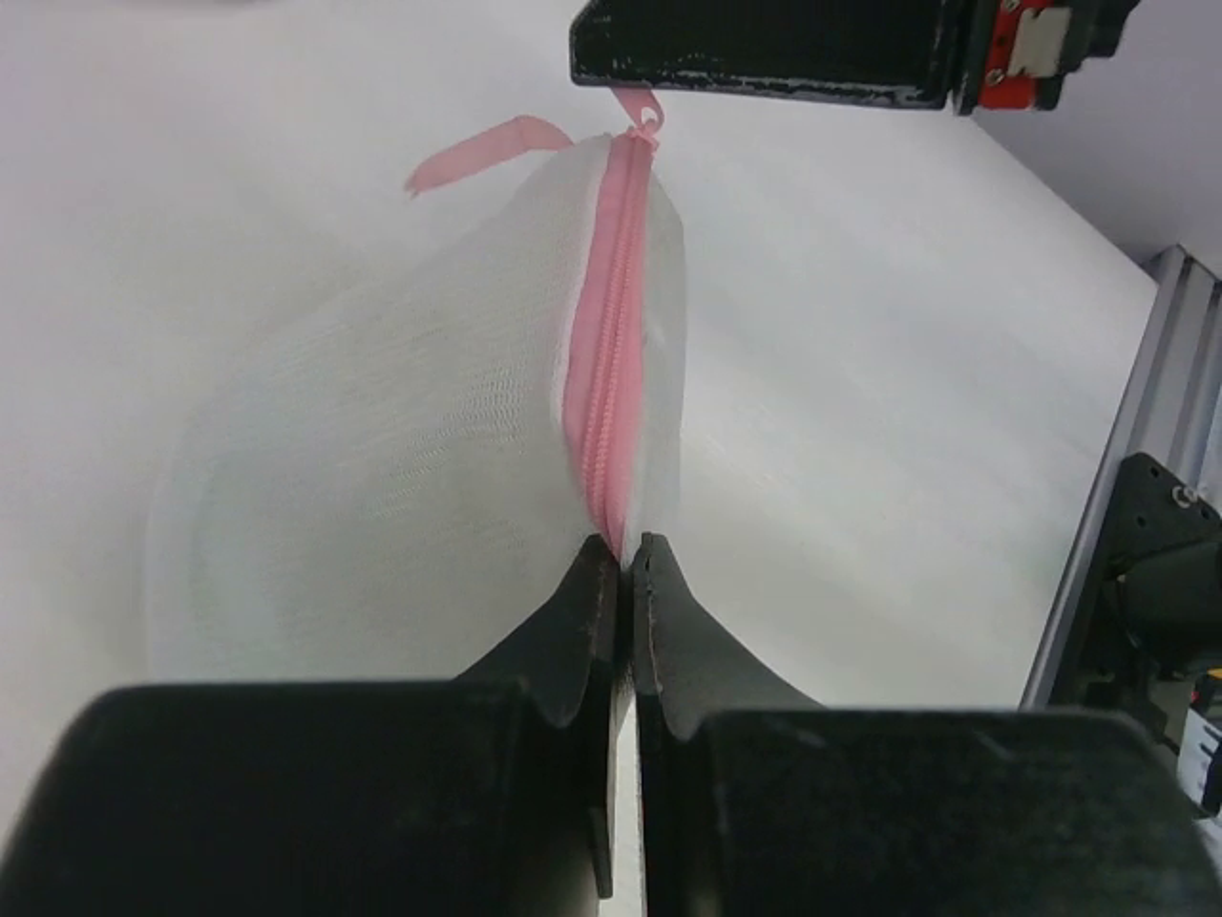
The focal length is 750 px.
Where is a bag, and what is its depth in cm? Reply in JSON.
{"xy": [392, 488], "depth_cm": 27.7}
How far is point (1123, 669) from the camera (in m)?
0.377
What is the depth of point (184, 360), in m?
0.277
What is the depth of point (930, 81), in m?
0.131
